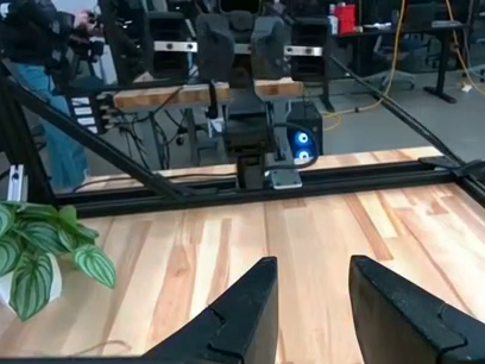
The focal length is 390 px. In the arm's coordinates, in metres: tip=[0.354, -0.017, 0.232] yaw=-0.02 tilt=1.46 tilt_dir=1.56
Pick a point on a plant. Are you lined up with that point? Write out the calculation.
Plant: at (5, 233)
Spot straight below the gripper: below the image
Gap right in the image ≈ -0.315 m
Gap up in the image ≈ 0.259 m
Image right, in the arm's axes = (cos(yaw), sin(yaw)) = (cos(-0.02), sin(-0.02)) = (1.000, -0.020)
Image up, in the arm's axes = (-sin(yaw), cos(yaw)) = (0.020, 1.000)
Move = gap right · image right + gap up · image up = -0.315 · (1.000, -0.020) + 0.259 · (0.020, 1.000) = (-0.310, 0.265) m
Goal = tip + move = (0.354, -0.017) + (-0.310, 0.265) = (0.044, 0.248) m
Length of the move = √((-0.310)² + 0.265²) = 0.408 m
Lined up (within 0.02 m)? 0.408 ≥ 0.02, so no
